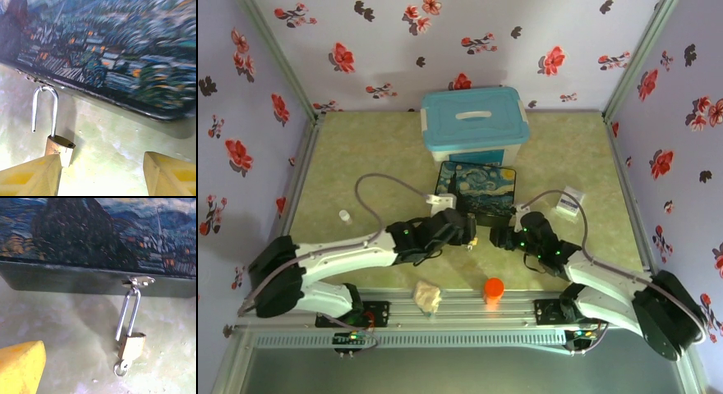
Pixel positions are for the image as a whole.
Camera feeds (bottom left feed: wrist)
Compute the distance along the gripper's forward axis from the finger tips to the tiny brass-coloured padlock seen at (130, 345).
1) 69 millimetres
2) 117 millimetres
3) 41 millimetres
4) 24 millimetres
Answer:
1
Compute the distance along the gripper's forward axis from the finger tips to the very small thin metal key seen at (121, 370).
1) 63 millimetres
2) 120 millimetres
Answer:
1
